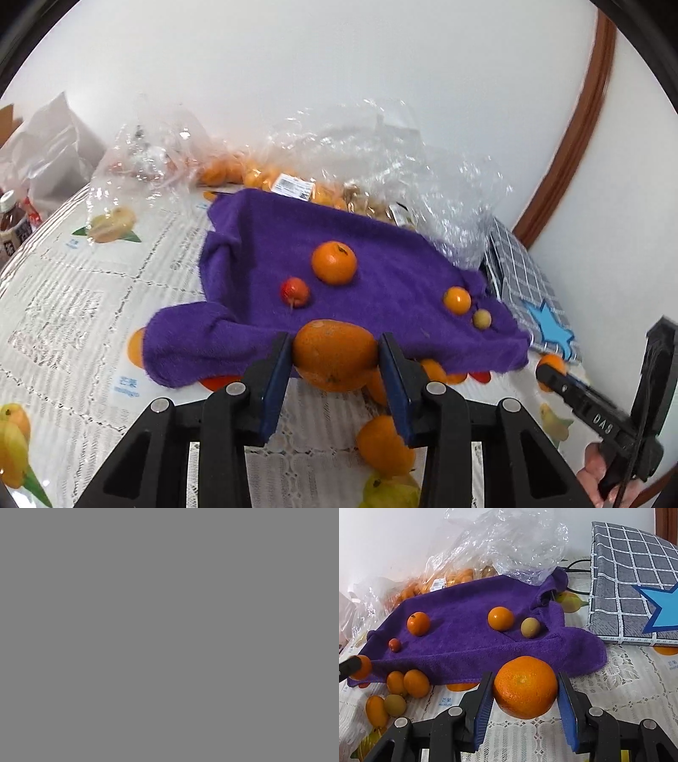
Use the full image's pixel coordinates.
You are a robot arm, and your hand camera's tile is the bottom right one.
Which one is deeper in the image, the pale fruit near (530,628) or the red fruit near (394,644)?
red fruit
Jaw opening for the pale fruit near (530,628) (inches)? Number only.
0.9
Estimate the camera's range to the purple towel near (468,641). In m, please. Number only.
0.243
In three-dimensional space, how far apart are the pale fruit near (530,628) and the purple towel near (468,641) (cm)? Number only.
9.0
